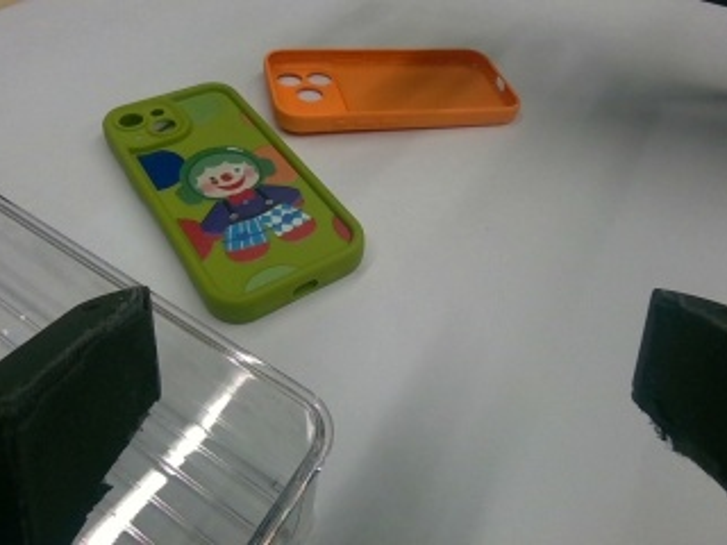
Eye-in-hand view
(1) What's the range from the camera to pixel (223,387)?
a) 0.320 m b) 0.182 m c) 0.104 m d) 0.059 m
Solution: b
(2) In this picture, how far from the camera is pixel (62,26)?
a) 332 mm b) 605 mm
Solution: a
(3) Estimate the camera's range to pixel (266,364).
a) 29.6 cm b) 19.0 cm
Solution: b
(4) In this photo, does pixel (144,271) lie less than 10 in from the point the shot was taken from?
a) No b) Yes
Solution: b
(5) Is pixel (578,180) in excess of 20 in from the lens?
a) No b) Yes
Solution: a
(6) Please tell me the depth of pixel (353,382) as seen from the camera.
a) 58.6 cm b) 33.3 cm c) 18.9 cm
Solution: c
